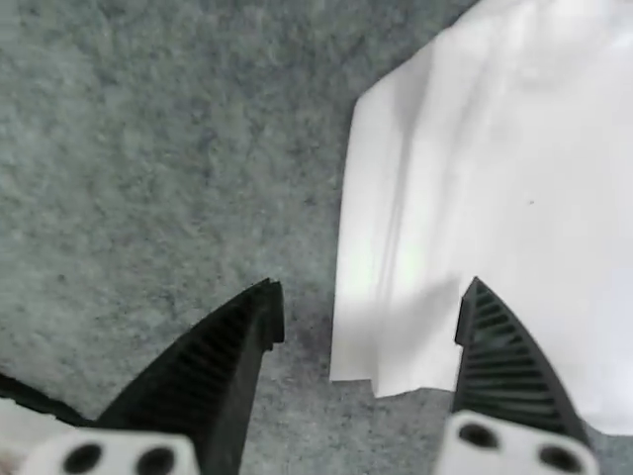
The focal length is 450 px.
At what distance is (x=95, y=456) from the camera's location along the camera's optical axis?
7.2 cm

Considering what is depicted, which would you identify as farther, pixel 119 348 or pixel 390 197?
pixel 119 348

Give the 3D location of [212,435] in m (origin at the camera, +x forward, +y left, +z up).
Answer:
(0.079, 0.017, -0.036)

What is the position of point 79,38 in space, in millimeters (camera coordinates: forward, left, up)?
(106, 54, 46)

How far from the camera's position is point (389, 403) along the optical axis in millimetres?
160

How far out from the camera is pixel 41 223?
131 mm

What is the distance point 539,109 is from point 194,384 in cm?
10.0

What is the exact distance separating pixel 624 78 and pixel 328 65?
0.223ft

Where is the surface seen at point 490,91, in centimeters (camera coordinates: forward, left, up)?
(10.6, -4.2, 3.3)

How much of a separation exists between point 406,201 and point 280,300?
0.044 meters

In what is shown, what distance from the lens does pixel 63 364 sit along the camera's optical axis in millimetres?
159

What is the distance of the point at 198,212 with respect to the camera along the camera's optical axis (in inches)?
4.99

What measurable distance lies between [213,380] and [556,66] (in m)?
0.102

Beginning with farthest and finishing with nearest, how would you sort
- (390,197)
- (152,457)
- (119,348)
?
1. (119,348)
2. (390,197)
3. (152,457)

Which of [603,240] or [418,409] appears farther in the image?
[418,409]

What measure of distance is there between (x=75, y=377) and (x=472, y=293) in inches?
5.49

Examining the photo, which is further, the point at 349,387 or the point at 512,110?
the point at 349,387

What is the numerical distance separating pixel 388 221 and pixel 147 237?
0.228ft

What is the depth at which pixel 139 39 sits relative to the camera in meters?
0.105

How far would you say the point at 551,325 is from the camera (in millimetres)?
139

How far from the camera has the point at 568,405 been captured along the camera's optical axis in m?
0.081

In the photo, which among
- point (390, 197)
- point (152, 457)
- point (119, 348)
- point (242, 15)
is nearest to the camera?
point (152, 457)

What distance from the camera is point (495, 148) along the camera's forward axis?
0.113 meters
